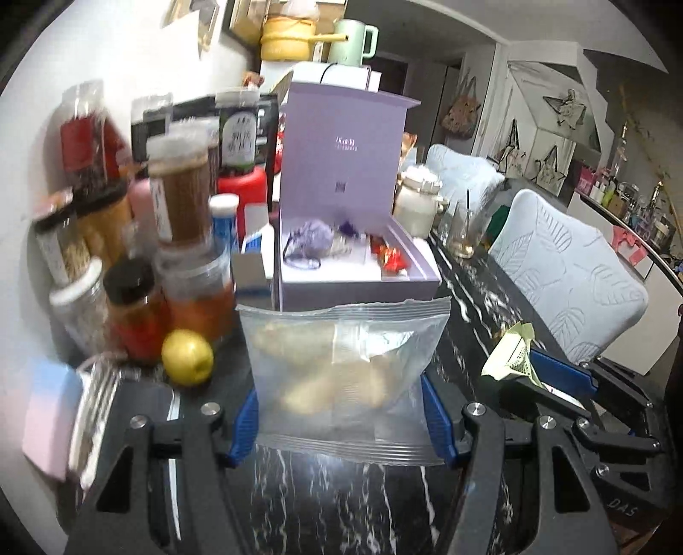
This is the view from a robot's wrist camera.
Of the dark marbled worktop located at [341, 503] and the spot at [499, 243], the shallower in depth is the dark marbled worktop located at [341, 503].
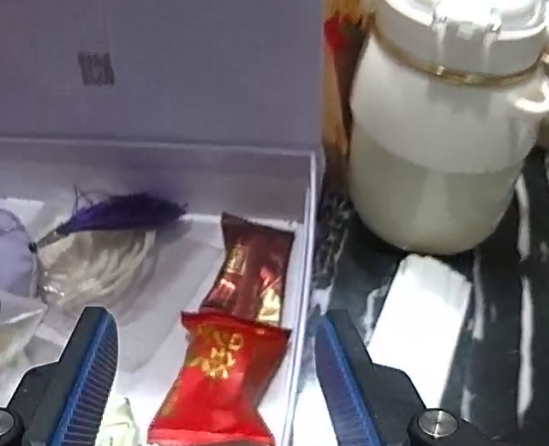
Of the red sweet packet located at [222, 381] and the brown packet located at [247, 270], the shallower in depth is the red sweet packet.
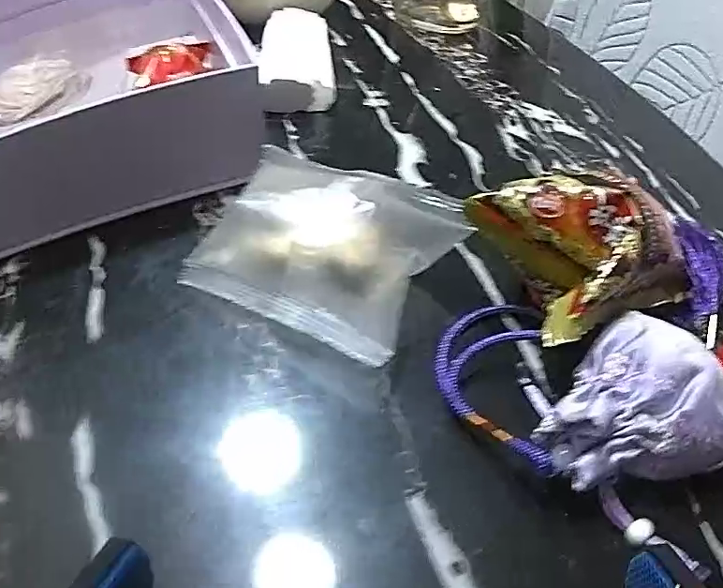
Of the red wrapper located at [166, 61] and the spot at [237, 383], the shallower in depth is the spot at [237, 383].
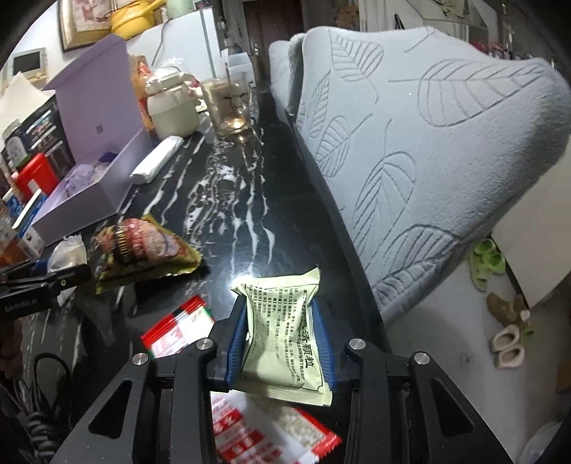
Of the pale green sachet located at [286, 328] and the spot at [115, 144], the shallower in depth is the pale green sachet located at [286, 328].
